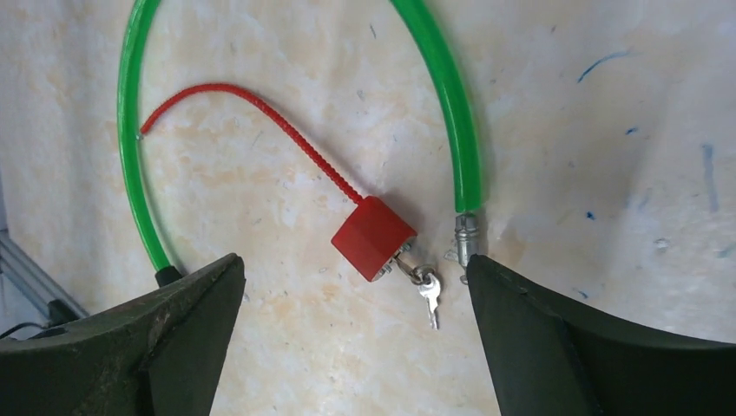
The point at (281, 123) nearer to the lens than the point at (627, 50)? no
Tell me the distance from the camera to the point at (476, 382). Answer in a sentence. The point at (476, 382) is at a depth of 194 mm.
Judging by depth only, is the point at (279, 317) nearer to the viewer than the point at (73, 228)? yes
camera to the point at (502, 248) distance pls
Answer in a sentence. The point at (502, 248) sits 174 mm from the camera.
For this image, determine the depth of the point at (345, 23). Answer in a sentence. As far as I can tell, the point at (345, 23) is 195 mm from the camera.
Measure the straight-line distance from the point at (627, 50) to the point at (345, 23). Answer in a sentence. A straight line from the point at (627, 50) to the point at (345, 23) would be 128 mm long.
What is the Euclidean distance between the point at (502, 248) and the point at (476, 382)? Answer in a sentence. The distance of the point at (502, 248) from the point at (476, 382) is about 75 mm.
